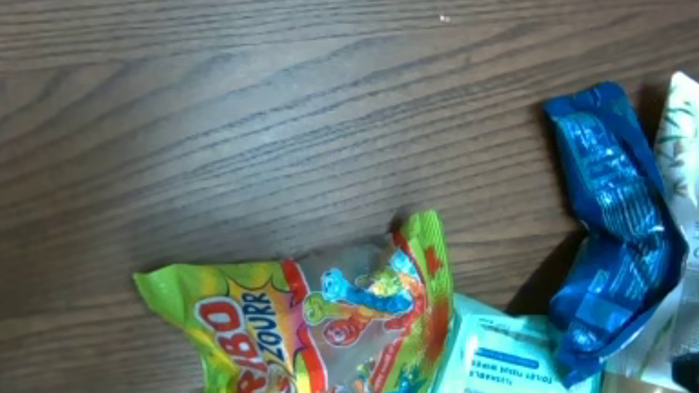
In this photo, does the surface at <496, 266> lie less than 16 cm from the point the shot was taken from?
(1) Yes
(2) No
(2)

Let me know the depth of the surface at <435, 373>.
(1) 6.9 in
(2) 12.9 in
(2)

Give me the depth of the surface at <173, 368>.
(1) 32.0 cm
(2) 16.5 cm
(1)

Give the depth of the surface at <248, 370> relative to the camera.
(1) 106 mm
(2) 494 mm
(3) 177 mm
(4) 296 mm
(4)

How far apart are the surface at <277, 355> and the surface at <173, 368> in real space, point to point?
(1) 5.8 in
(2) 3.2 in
(2)

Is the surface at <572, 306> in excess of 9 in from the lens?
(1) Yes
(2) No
(1)

